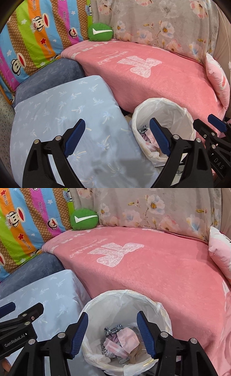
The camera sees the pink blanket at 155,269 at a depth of 385 millimetres.
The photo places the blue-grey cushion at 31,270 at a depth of 660 millimetres.
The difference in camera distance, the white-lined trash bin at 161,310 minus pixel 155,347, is 209 millimetres.
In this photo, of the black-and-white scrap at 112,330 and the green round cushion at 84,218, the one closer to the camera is the black-and-white scrap.
